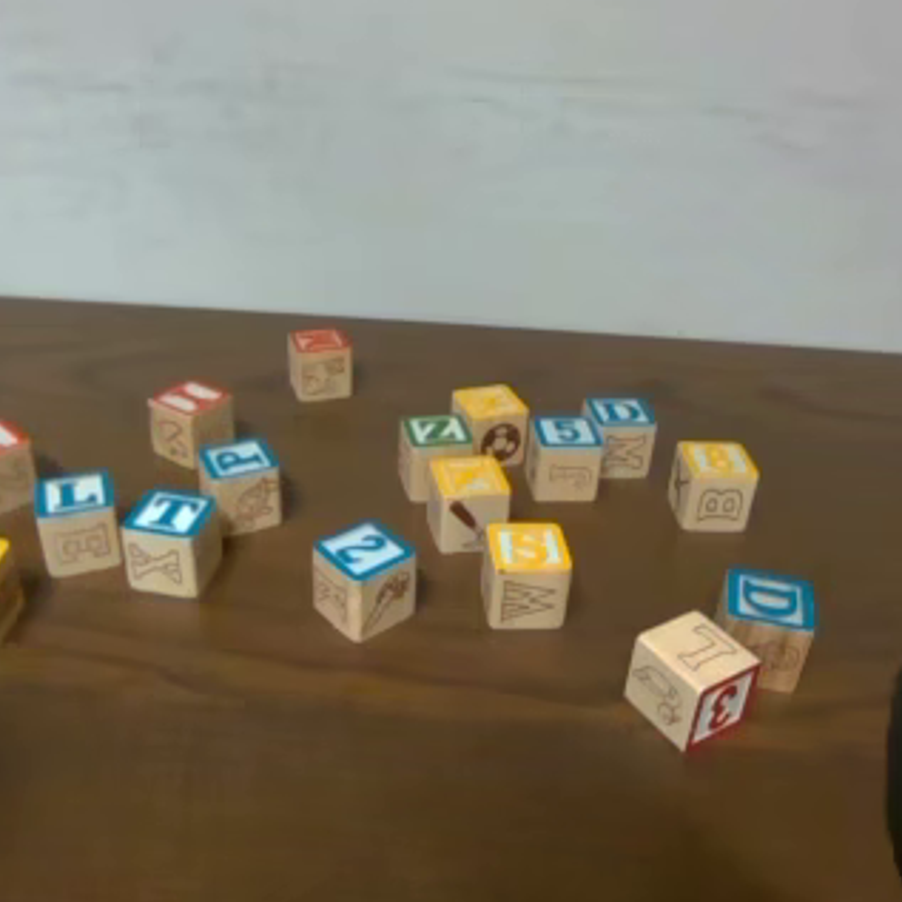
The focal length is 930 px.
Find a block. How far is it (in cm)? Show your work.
Pixel: (690, 690)
Opposite edges: (645, 632), (736, 723)
Size in pixels = sqrt((736 - 645)^2 + (723 - 632)^2) = 129 px
Actual size ≈ 4.4 cm
Distance from the camera = focal length * actual size / size in pixels = 930 * 4.4 / 129 = 31.7 cm
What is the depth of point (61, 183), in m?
0.583
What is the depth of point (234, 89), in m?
0.547
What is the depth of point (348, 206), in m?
0.577
